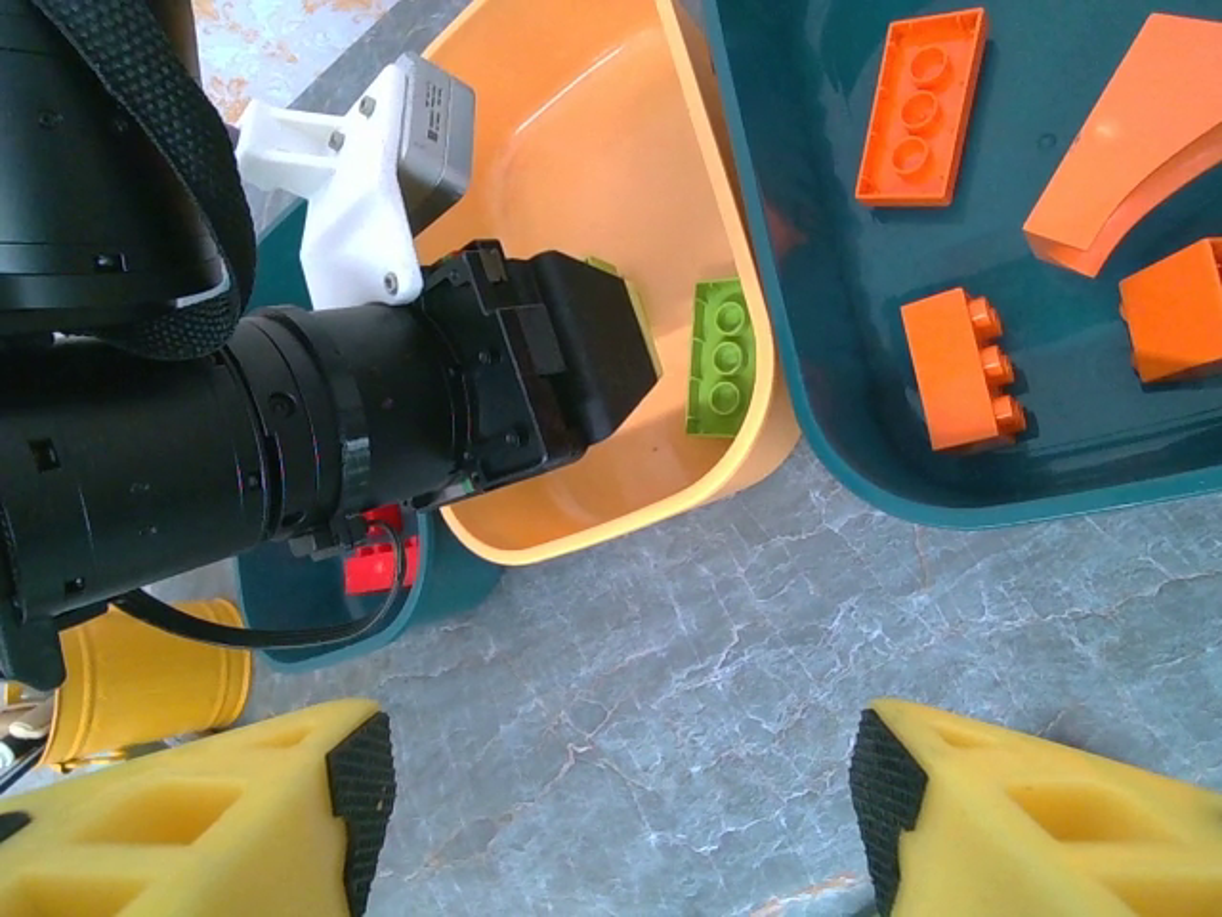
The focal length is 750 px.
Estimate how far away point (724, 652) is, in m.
0.305
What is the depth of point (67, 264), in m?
0.127
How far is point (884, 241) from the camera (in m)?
0.274
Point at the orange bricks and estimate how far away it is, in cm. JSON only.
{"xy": [951, 367], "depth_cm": 22.7}
